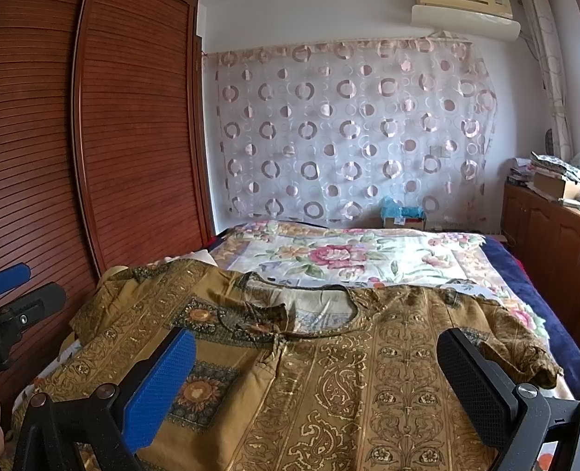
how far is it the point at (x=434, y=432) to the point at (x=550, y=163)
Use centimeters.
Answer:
181.5 cm
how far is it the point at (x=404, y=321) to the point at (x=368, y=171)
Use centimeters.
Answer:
188.1 cm
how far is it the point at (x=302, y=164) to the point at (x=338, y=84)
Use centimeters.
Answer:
67.5 cm
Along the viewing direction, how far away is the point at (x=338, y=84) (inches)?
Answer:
74.6 in
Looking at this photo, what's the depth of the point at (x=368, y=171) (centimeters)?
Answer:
205.3 cm
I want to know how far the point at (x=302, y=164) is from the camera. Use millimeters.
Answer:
2167 mm
